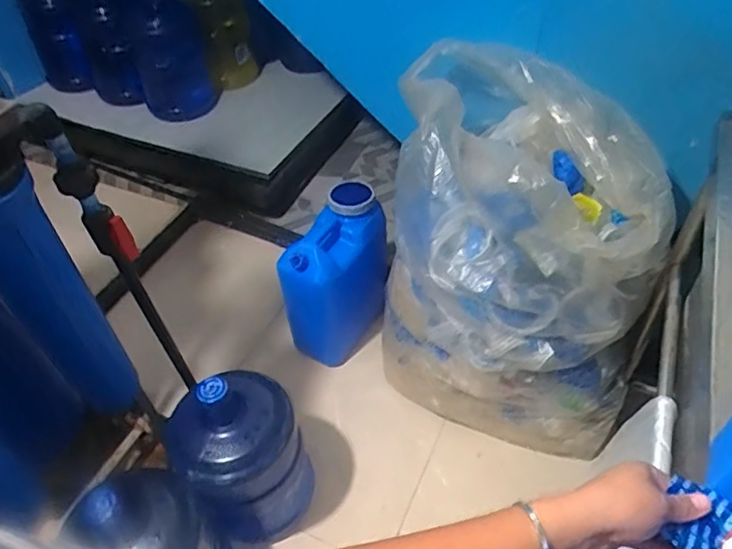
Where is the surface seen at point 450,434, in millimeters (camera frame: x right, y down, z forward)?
(221, 419, 1519)

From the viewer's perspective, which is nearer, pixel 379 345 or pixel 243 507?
pixel 243 507

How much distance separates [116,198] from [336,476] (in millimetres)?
1510

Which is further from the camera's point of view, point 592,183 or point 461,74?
point 461,74

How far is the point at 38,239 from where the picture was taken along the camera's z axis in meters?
0.874

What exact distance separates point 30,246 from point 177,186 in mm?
1452

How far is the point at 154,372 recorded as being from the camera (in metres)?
1.708

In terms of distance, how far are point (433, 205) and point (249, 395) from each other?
55.1cm

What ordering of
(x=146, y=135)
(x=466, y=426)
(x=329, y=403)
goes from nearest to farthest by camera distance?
1. (x=466, y=426)
2. (x=329, y=403)
3. (x=146, y=135)

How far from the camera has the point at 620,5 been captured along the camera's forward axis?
3.755ft

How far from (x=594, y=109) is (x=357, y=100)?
1159mm

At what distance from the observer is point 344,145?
2.334 metres

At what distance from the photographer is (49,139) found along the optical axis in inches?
32.77

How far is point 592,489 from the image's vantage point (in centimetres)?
42.7

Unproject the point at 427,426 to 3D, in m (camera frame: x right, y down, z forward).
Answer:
(0.166, 0.406, 1.551)

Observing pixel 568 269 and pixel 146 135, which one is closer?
pixel 568 269

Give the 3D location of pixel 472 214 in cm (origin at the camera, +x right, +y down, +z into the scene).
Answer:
(21.3, -12.0, 116.1)

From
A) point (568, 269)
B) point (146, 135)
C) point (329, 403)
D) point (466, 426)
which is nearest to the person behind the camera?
point (568, 269)

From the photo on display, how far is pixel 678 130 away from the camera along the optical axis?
1.163m

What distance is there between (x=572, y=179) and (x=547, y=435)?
2.063 ft

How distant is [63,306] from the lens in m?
1.011

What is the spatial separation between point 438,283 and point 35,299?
0.732 metres

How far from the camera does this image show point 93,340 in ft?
3.615
